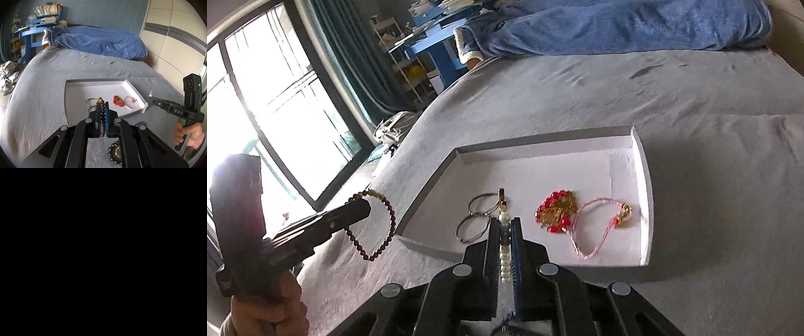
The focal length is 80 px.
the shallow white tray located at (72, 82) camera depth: 30.5 cm
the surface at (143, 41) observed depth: 159.5 cm
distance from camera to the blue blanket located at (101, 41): 84.3 cm
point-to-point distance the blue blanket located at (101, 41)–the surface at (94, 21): 87.7 cm
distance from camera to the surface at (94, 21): 122.5 cm
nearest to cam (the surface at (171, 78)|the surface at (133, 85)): the surface at (133, 85)
